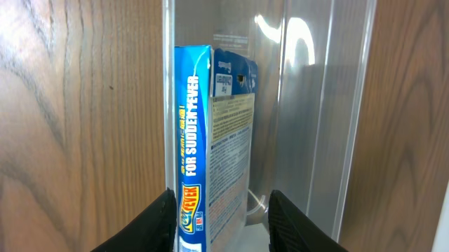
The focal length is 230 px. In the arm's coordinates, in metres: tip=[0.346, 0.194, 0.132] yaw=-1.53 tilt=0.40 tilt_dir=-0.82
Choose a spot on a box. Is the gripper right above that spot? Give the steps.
Box: at (215, 73)
Where the gripper would land: (199, 170)
Offset right in the image ≈ 0.010 m
Offset up in the image ≈ 0.057 m
Image right, in the arm's axes = (cos(yaw), sin(yaw)) = (cos(-1.53), sin(-1.53)) = (0.041, -0.999)
Image up, in the arm's axes = (-sin(yaw), cos(yaw)) = (0.999, 0.041)
Move = offset right * image right + offset up * image up = 0.010 * (0.041, -0.999) + 0.057 * (0.999, 0.041) = (0.057, -0.008) m
Target = tip + move = (0.346, 0.194) + (0.057, -0.008) = (0.403, 0.186) m
Length of the move = sqrt(0.057^2 + (-0.008)^2) = 0.058 m
Lined up (within 0.02 m)? 0.058 >= 0.02, so no
